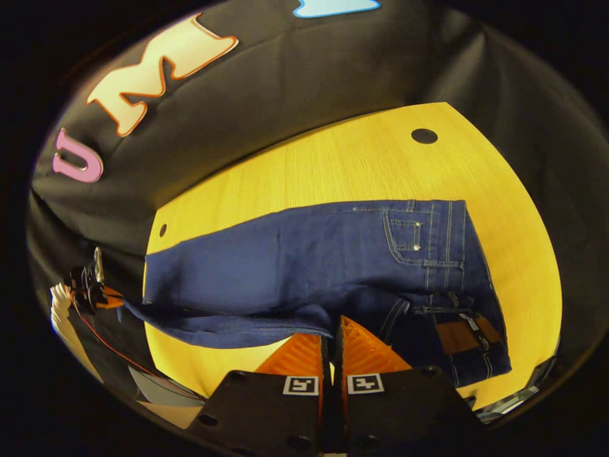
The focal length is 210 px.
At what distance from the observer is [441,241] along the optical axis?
233 millimetres

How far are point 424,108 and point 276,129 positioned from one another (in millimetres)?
385

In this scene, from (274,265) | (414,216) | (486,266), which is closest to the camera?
(486,266)

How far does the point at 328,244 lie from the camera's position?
318mm

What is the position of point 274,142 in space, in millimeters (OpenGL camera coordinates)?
(-86, 258, -498)

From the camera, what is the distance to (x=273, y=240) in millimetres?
368

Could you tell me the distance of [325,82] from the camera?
0.326 meters

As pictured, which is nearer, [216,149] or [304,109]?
[304,109]

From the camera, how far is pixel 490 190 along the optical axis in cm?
23.5

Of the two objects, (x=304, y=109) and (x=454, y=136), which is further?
(x=304, y=109)

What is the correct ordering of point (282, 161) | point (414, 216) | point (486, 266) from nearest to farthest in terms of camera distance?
point (486, 266), point (414, 216), point (282, 161)

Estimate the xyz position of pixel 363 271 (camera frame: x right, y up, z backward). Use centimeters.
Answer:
(8.2, -6.9, -27.1)

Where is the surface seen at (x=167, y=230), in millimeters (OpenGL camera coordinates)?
(-504, -2, -626)

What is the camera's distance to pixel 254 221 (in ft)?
1.329

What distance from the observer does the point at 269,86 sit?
32.7 cm

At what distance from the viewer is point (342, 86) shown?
1.108ft

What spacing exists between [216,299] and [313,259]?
0.724 feet

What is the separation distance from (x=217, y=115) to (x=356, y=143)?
0.335 meters

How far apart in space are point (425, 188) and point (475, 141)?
0.673ft

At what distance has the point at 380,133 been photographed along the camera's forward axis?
0.384 metres

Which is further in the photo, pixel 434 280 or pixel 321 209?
pixel 321 209

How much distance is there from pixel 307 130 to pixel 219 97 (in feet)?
0.817

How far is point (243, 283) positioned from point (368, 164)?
0.346 m
